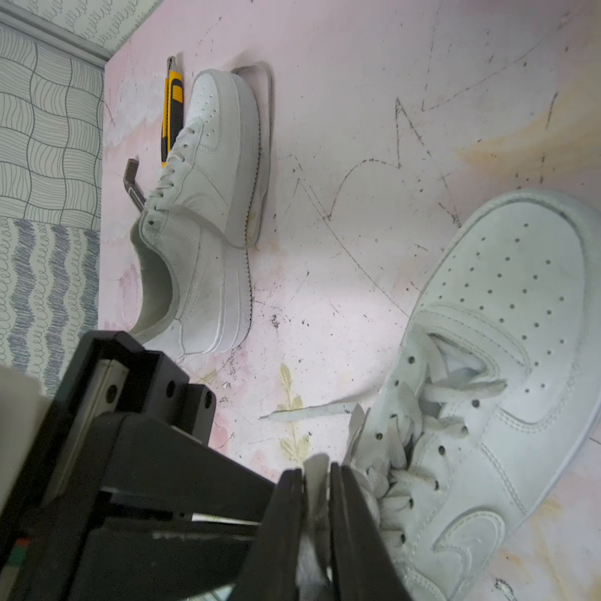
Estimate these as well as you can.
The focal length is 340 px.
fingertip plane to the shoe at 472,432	51 millimeters
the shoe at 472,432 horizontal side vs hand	right
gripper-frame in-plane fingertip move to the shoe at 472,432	74 millimeters right and 36 millimeters down
